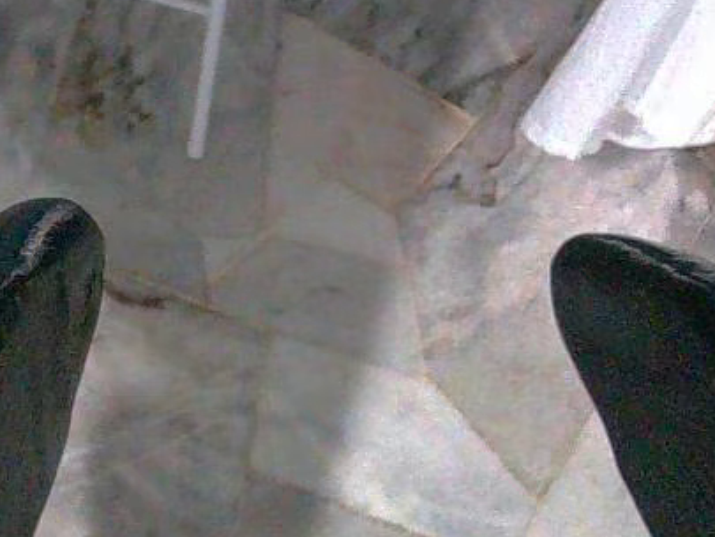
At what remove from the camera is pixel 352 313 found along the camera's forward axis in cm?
83.1

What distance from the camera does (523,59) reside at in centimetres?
103.1

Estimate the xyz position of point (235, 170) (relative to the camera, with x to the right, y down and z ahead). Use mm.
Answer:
(-153, -123, 891)

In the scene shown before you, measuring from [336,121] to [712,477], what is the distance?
0.90 m

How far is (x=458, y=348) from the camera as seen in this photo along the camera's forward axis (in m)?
0.83

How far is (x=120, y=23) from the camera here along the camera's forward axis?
3.218 feet

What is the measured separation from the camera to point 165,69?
0.95m

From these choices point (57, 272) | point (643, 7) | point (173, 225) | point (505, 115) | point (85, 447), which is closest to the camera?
point (57, 272)

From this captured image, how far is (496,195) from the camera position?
92.2 centimetres

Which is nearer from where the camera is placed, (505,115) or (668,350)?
(668,350)

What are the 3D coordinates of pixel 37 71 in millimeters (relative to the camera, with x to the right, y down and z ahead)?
(-431, -265, 921)

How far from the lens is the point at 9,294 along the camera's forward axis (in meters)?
0.07

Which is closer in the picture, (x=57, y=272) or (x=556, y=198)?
(x=57, y=272)

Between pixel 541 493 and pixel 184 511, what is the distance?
1.176ft

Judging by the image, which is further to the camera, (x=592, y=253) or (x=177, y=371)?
(x=177, y=371)

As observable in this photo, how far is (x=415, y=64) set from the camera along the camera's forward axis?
100.6 centimetres

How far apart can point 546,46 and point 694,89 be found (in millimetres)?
373

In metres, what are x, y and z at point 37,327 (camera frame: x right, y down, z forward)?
(-0.033, 0.006, 0.072)

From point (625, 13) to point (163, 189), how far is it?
539 millimetres

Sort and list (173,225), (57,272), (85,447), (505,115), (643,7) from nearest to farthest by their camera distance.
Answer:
(57,272) < (643,7) < (85,447) < (173,225) < (505,115)

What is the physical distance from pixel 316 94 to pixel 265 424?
44.8 centimetres

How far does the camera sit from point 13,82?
90.8 cm

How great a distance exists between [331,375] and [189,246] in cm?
22.3
